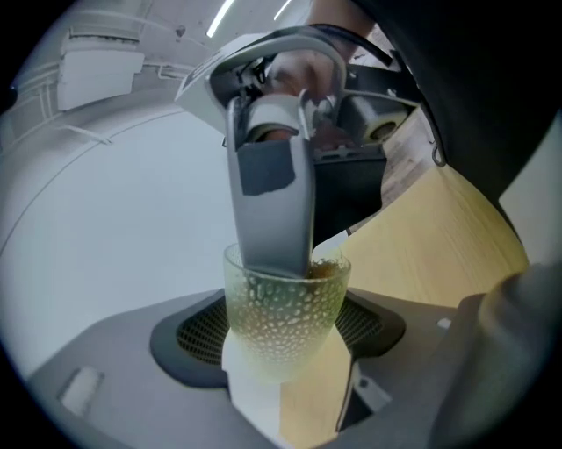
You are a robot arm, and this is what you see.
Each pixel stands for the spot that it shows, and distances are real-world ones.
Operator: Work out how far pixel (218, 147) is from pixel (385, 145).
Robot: 63.5 inches
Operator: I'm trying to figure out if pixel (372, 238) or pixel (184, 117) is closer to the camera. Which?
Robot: Pixel (372, 238)
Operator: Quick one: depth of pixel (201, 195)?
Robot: 22.8 inches
